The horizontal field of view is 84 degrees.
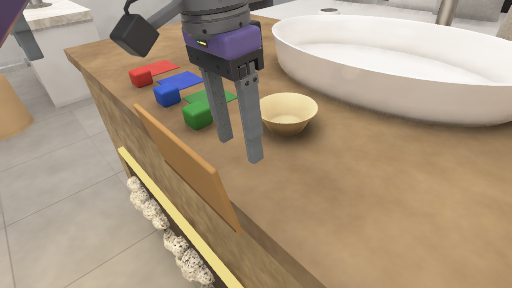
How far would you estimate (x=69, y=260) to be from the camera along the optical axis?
4.406ft

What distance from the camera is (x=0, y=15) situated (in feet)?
0.555

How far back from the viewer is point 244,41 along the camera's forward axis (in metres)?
0.244

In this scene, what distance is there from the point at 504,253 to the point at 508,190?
132 mm

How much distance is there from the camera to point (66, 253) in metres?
1.375

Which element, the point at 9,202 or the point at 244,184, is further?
the point at 9,202

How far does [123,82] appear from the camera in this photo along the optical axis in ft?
2.863

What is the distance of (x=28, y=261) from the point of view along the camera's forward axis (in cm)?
135.1

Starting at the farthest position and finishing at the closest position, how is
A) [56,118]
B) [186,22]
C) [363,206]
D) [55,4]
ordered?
[55,4]
[56,118]
[363,206]
[186,22]

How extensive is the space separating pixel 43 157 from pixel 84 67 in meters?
1.419

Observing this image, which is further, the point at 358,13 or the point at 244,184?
the point at 358,13

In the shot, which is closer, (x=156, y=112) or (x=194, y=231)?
(x=156, y=112)

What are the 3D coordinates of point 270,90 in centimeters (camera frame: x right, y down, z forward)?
(4.0, -14.6, 77.1)

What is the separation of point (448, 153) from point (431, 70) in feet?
1.246

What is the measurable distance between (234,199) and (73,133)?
2306 millimetres

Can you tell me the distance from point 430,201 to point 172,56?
3.069 feet

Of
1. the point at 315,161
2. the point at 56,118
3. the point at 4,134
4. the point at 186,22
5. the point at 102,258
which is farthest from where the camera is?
the point at 56,118

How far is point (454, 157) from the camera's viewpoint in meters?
0.510

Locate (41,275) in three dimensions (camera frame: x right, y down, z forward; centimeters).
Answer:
(-97.9, 60.0, 128.9)

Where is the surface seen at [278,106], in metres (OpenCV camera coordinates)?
(0.051, -0.086, 0.645)

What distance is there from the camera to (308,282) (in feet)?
1.206

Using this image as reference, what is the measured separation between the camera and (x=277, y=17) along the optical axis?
8.323ft

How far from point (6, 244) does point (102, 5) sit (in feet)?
11.754
